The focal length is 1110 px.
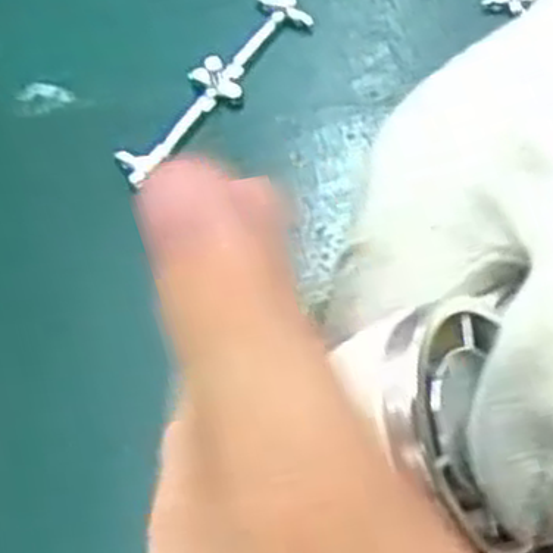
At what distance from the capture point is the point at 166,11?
32.2cm

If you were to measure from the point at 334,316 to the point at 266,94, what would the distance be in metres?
0.13

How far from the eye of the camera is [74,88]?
31.3 centimetres

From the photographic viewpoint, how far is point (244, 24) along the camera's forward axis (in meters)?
0.32

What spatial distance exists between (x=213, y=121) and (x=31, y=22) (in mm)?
65

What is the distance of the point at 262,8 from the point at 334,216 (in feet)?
0.24

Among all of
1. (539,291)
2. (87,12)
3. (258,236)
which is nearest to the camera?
(258,236)

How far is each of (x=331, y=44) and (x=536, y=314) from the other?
159 millimetres

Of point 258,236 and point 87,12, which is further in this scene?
point 87,12

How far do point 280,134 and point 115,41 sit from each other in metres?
0.06

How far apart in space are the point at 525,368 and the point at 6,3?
0.22 m

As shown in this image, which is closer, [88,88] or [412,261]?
[412,261]

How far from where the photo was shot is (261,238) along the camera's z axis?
130 millimetres

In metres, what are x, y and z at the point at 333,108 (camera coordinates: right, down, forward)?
(0.015, -0.046, 0.304)

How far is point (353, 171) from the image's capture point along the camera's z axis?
29.1 centimetres

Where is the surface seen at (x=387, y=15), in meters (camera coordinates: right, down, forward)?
(0.032, -0.076, 0.320)

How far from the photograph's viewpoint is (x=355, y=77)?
308 mm

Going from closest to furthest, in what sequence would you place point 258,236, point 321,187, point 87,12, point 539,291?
point 258,236, point 539,291, point 321,187, point 87,12

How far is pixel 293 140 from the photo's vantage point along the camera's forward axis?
0.980 ft

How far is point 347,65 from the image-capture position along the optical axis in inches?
12.20

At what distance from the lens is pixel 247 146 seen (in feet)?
0.98

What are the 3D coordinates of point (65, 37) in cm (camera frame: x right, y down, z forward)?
(-5.9, -6.8, 32.2)

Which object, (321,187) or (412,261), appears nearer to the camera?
(412,261)
